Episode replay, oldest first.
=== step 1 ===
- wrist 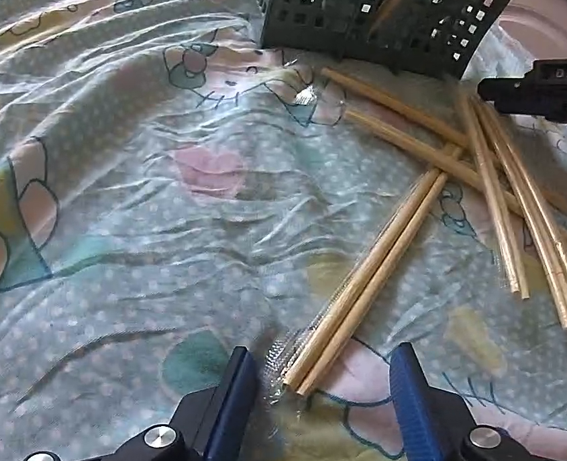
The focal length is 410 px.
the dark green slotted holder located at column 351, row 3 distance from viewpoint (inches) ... 9.8
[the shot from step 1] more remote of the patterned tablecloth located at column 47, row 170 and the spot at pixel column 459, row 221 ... spot at pixel column 459, row 221
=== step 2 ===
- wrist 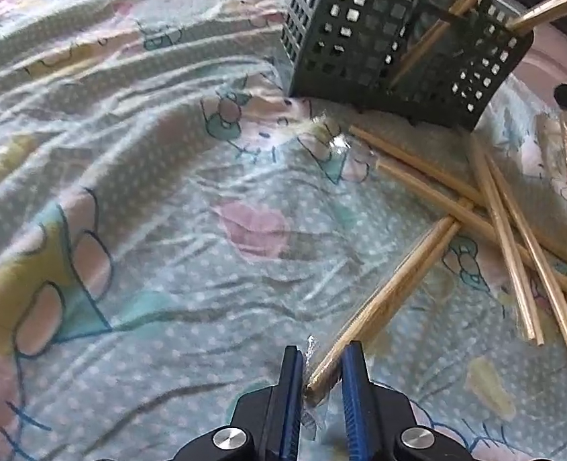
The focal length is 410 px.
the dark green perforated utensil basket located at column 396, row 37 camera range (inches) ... 10.1
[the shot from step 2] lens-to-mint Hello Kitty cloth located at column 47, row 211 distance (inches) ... 5.8
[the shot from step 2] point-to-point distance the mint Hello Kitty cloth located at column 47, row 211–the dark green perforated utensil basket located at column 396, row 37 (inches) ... 9.4
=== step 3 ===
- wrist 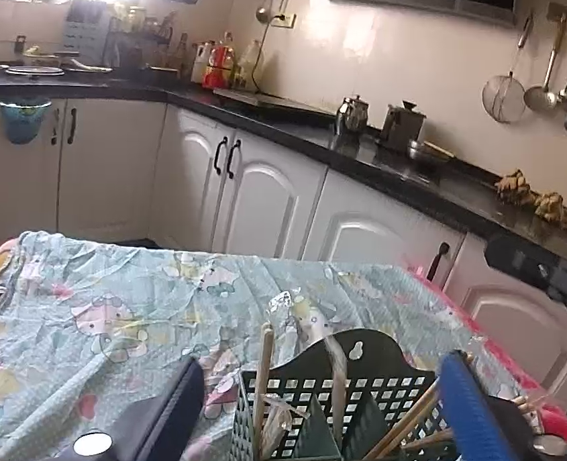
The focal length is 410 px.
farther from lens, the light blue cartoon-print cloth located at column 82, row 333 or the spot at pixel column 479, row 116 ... spot at pixel column 479, row 116
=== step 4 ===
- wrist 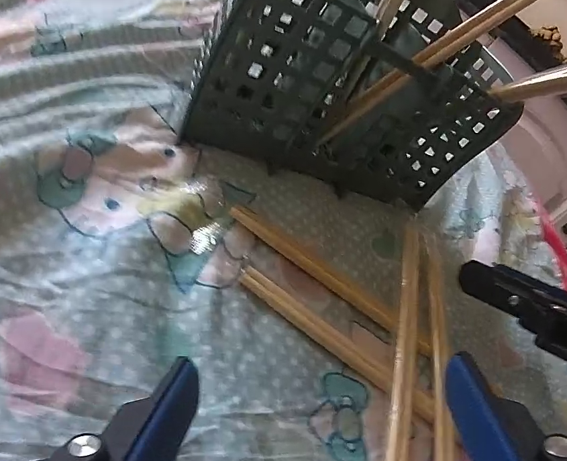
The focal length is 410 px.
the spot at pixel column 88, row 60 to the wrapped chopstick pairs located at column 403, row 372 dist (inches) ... 9.6
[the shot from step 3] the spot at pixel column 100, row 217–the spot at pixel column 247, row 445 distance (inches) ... 58.0
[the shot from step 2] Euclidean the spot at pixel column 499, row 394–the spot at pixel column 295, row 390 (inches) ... 4.7
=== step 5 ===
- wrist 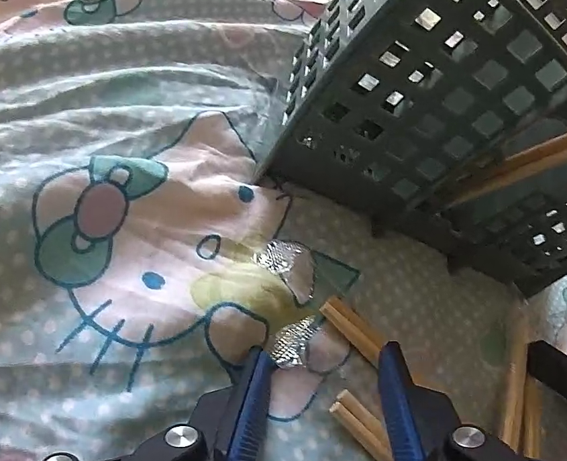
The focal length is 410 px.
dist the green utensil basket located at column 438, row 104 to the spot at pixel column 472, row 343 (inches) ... 4.3
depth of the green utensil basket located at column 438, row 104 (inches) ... 4.7
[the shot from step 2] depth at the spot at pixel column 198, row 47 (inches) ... 11.3
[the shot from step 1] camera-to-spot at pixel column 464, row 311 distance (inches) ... 6.2
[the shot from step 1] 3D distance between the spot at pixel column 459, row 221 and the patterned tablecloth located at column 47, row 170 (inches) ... 7.5
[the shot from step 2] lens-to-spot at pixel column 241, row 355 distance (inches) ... 5.5
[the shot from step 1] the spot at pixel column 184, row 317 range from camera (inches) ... 4.9
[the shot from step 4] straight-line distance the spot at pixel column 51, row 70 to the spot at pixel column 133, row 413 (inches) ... 7.9
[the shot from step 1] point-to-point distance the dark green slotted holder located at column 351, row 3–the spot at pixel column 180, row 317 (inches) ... 9.1
